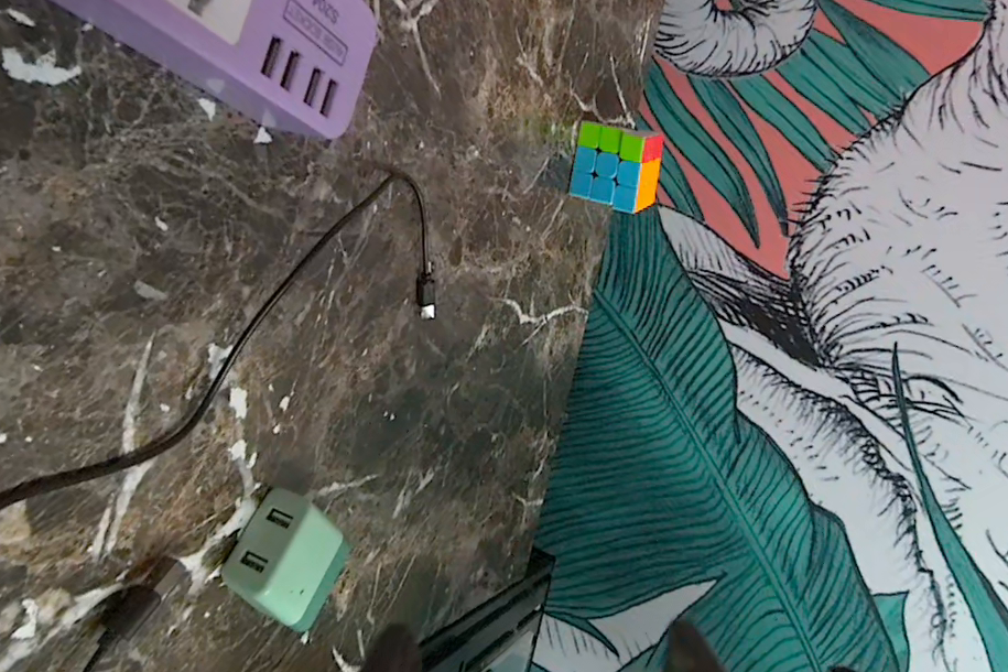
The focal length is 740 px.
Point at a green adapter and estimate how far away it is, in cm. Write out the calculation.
Location: (286, 555)
Endpoints: (240, 531), (336, 583)
Apparent size = sqrt((336 - 240)^2 + (583 - 531)^2) = 109 px
Physical size ≈ 4.9 cm
Distance from the camera = focal length * physical size / apparent size = 740 * 4.9 / 109 = 33.3 cm
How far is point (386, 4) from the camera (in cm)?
33.3
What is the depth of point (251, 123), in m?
0.28
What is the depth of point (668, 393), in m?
0.75
